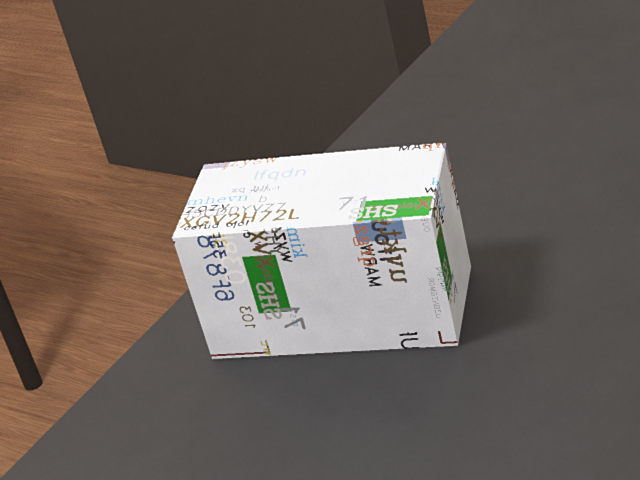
the surface at (273, 1) vs the surface at (556, 377) depth delta: 62.5 in
distance camera to the surface at (60, 169): 108.7 in
the box seen at (326, 253) depth value: 27.5 in
the surface at (348, 95) camera range: 90.7 in
the surface at (249, 272) z distance from camera: 28.1 in
the surface at (459, 302) distance from lens: 28.7 in
the surface at (219, 255) depth value: 28.0 in
